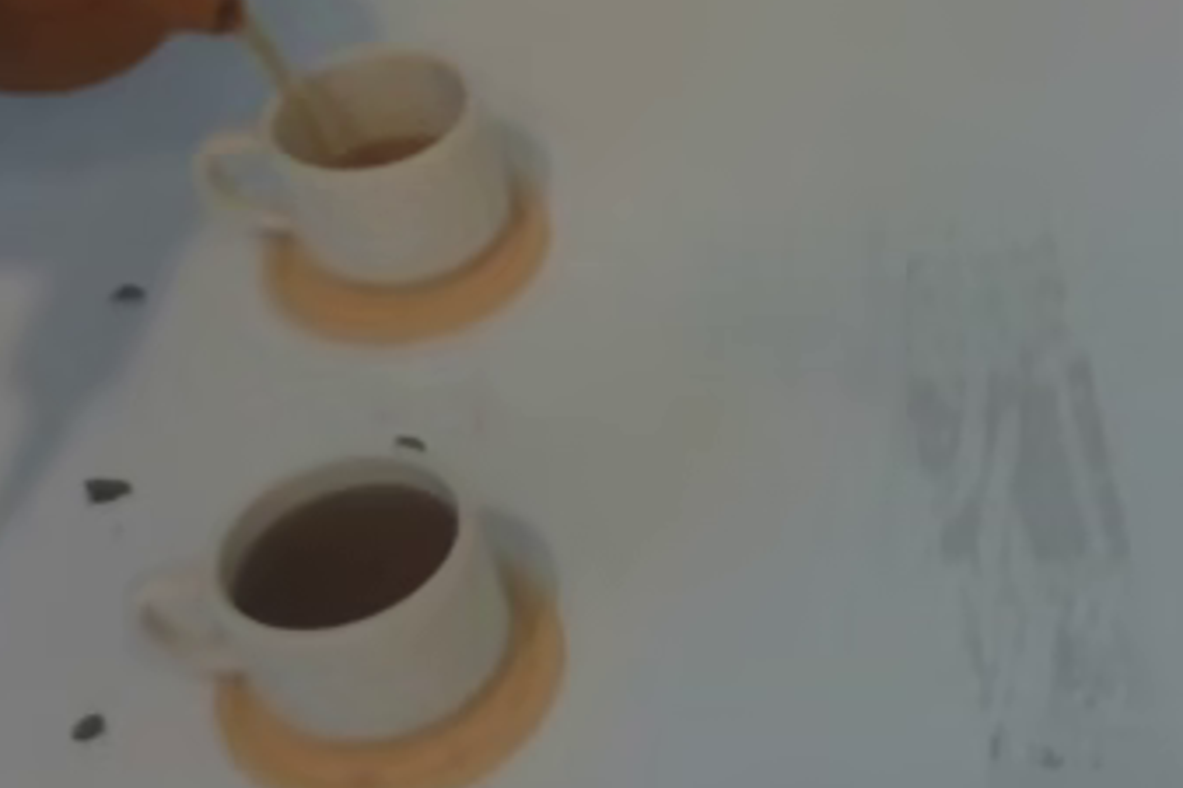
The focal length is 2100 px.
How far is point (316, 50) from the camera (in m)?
0.602
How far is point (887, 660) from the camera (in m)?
0.436
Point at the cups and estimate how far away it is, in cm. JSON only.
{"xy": [348, 597], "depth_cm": 42.3}
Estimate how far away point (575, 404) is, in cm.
49.5
